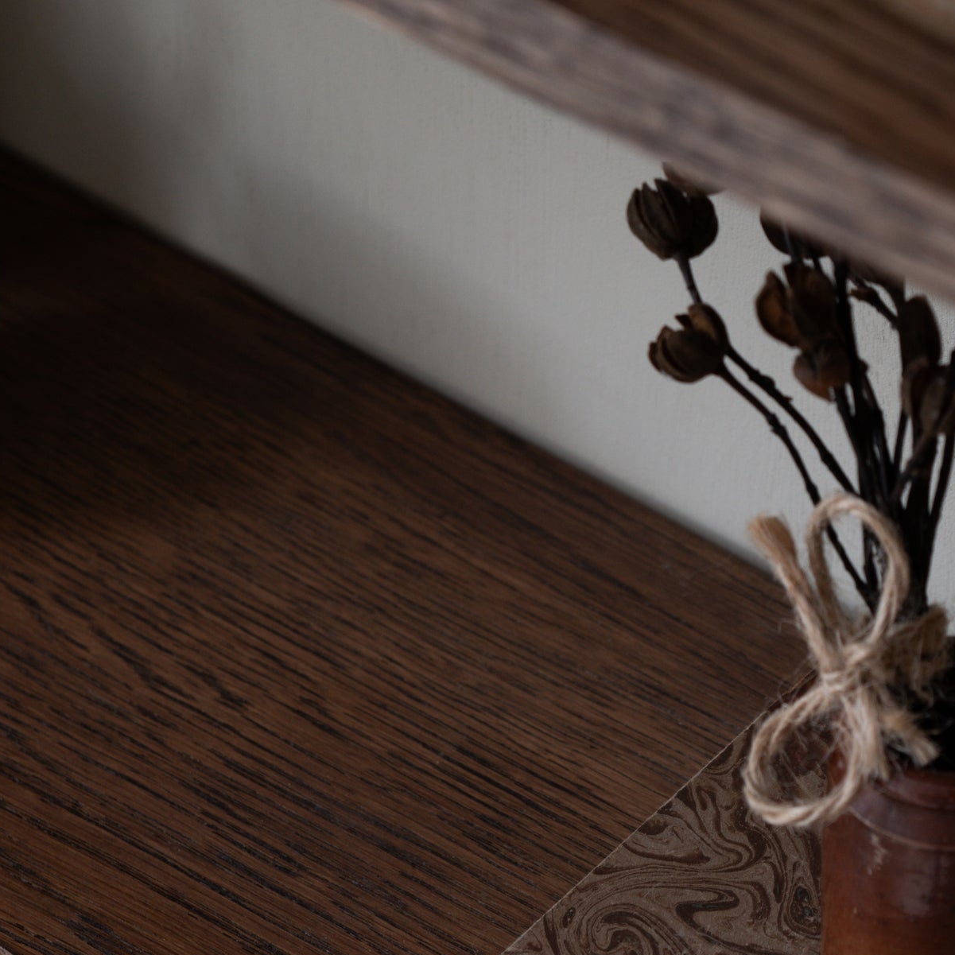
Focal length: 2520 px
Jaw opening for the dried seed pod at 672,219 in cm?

2.4cm

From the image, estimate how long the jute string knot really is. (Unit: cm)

8.0cm

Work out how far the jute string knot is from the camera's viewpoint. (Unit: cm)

62.1cm

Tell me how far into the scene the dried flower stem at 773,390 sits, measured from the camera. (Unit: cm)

65.8cm

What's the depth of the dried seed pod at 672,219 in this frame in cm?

65.9cm

